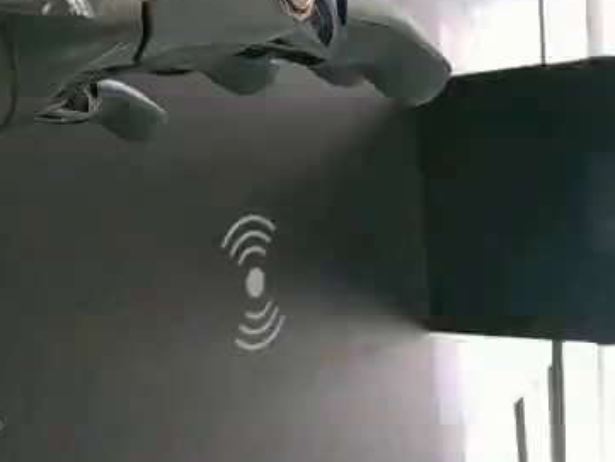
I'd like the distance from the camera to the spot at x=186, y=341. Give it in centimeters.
roughly 24.6 centimeters
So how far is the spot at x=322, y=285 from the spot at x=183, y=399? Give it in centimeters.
roughly 9.9 centimeters
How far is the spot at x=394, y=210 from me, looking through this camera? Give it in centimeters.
roughly 38.6 centimeters
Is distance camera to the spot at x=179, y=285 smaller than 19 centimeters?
no
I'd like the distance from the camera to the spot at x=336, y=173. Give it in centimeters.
roughly 33.5 centimeters
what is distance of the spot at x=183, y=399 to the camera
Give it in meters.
roughly 0.244 meters
